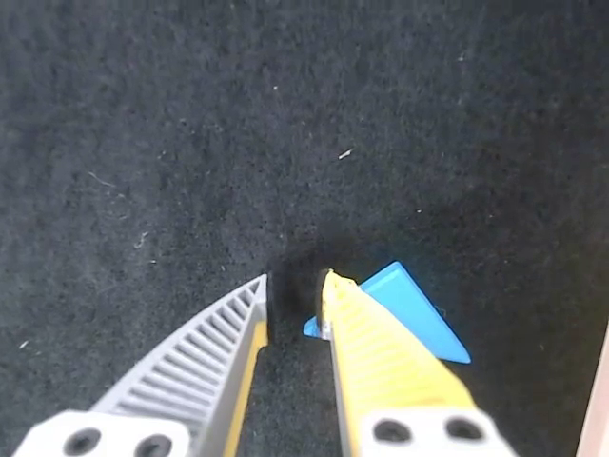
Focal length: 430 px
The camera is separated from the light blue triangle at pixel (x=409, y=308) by 12.4 cm.
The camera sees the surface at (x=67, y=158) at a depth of 12.7 cm.
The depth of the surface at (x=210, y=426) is 7.7 cm.
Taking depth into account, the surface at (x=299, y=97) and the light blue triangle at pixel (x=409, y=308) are 6.8 cm apart.
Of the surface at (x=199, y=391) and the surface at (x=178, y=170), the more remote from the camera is the surface at (x=178, y=170).
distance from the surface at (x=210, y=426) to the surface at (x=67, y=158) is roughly 9.0 cm
